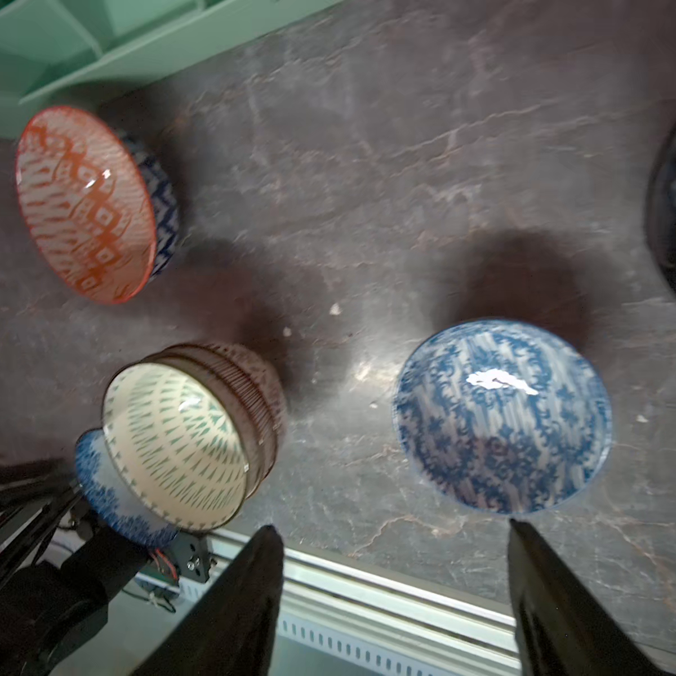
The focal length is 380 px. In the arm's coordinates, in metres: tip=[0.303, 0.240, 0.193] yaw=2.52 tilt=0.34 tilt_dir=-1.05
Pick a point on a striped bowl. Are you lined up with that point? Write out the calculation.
Striped bowl: at (253, 379)
Where the gripper would land: (470, 333)
Gap right in the image ~ -0.134 m
Gap up in the image ~ -0.031 m
Image right, in the arm's axes = (cos(yaw), sin(yaw)) = (cos(2.52), sin(2.52)) = (-0.813, 0.582)
Image up, in the arm's axes = (-sin(yaw), cos(yaw)) = (-0.582, -0.813)
Move = gap right * image right + gap up * image up = -0.134 * (-0.813, 0.582) + (-0.031) * (-0.582, -0.813) = (0.127, -0.053) m
New position = tip + move = (0.303, 0.240) + (0.127, -0.053) = (0.430, 0.187) m
Length of the move = sqrt(0.127**2 + (-0.053)**2) = 0.138 m
Lined up (within 0.02 m)? 0.138 >= 0.02, so no
